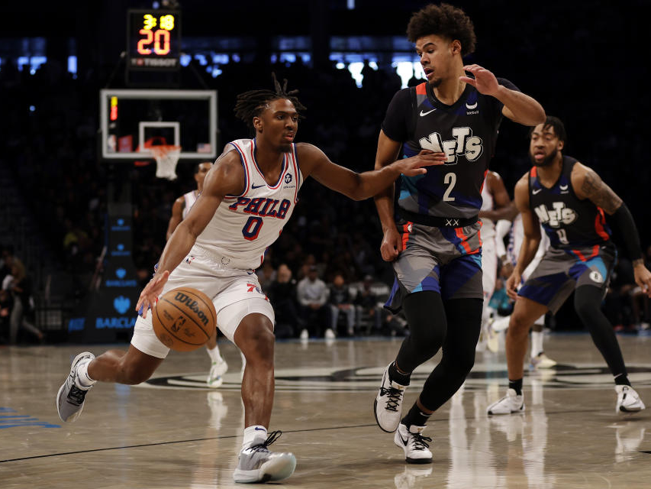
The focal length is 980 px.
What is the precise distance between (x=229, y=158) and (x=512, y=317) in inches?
109

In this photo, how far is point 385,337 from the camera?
52.6 ft

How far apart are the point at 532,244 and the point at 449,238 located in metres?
2.15

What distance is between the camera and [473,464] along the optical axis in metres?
4.86

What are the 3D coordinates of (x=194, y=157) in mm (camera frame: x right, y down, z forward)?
(-1800, -1195, 13552)

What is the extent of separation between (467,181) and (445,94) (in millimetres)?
463

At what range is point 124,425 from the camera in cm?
633

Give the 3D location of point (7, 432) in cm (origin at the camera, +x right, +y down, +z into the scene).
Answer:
(-193, 114, 597)

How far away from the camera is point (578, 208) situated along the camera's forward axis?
22.7ft

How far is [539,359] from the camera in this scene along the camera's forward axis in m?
10.2

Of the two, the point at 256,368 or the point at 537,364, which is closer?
the point at 256,368

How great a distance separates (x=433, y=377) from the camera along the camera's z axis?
510 centimetres

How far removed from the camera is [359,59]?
3173 cm

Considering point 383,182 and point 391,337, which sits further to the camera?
point 391,337

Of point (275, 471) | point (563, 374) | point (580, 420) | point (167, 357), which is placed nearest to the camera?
point (275, 471)

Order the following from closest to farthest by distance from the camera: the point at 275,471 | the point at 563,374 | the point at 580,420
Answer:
the point at 275,471, the point at 580,420, the point at 563,374

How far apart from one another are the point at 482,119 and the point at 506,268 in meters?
4.86

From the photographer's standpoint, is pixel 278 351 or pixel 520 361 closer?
pixel 520 361

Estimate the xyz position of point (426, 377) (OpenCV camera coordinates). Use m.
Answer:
(0.93, 1.22, 9.08)

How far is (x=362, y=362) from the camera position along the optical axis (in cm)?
1103

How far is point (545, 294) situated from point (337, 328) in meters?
9.84

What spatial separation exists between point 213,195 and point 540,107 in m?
1.69

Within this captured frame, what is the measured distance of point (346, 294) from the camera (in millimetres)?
16440
